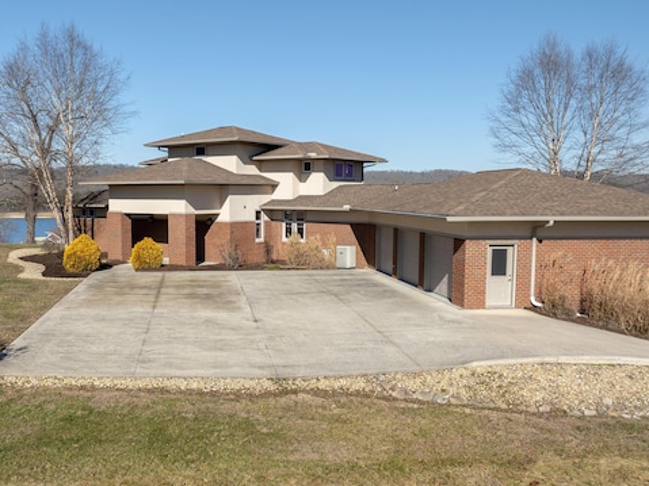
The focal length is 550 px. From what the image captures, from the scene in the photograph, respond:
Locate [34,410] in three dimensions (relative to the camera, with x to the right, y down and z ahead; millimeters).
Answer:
(-4263, 2470, 7883)

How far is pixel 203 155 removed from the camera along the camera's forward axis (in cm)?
2935

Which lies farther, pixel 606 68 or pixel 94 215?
pixel 606 68

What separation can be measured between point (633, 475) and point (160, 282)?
667 inches

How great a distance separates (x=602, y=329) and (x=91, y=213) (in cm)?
2632

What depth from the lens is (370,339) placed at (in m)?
12.9

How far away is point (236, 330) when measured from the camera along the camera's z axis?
1342cm

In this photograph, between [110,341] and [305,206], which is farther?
[305,206]

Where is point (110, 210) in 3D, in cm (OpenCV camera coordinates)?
(-1070, -163, 2699)

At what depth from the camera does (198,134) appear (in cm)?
3065

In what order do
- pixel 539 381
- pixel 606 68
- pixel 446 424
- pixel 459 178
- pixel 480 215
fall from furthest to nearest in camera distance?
pixel 606 68
pixel 459 178
pixel 480 215
pixel 539 381
pixel 446 424

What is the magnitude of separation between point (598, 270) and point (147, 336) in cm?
1286

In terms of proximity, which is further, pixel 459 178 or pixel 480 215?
pixel 459 178

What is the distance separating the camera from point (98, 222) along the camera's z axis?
3024 centimetres

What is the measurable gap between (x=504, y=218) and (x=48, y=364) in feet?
38.9

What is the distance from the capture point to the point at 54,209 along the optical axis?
1333 inches

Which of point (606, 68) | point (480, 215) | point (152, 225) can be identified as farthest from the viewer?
point (606, 68)

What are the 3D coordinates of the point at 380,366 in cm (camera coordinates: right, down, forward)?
(106, 238, 1074)

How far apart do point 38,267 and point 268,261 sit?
10789 mm

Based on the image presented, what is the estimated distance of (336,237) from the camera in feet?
86.3

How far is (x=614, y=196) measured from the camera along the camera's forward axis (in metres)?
18.1

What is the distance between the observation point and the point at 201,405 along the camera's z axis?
27.5ft

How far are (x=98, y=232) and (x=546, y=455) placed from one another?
2805cm
